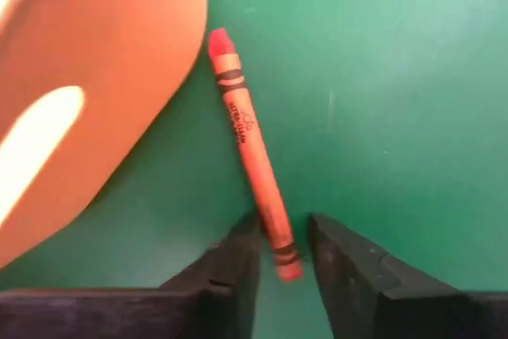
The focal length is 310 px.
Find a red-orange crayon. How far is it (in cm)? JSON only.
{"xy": [222, 51], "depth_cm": 9.3}
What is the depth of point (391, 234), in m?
0.100
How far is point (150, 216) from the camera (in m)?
0.111
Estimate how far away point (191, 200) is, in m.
0.108
